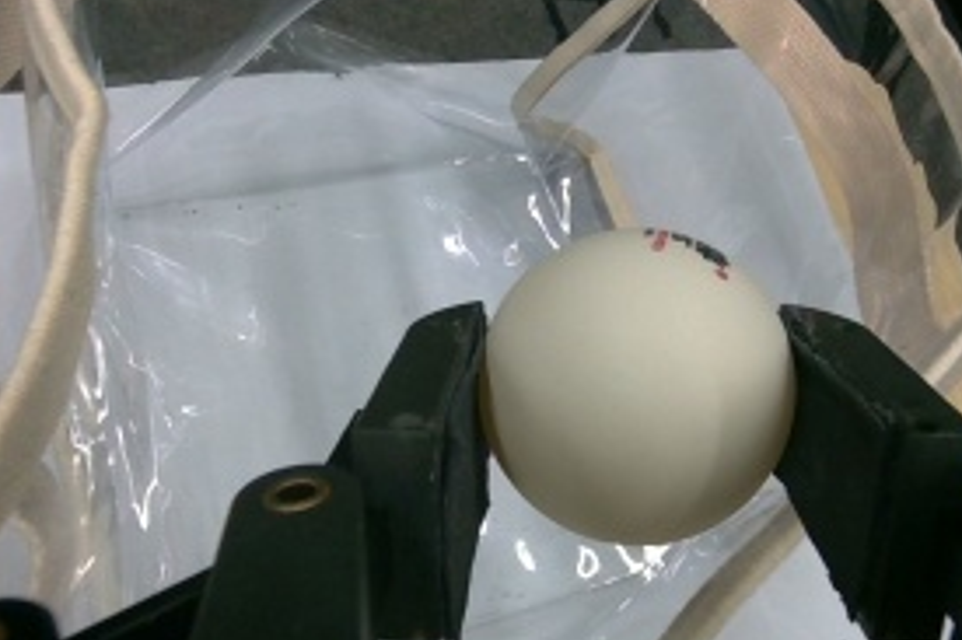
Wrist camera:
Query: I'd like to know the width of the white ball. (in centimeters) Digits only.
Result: 4
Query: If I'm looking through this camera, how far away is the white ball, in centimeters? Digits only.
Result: 8
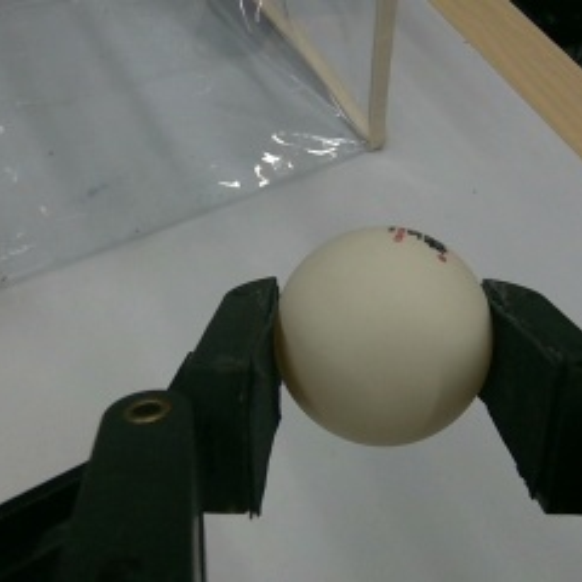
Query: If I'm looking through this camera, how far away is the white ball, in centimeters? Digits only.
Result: 8
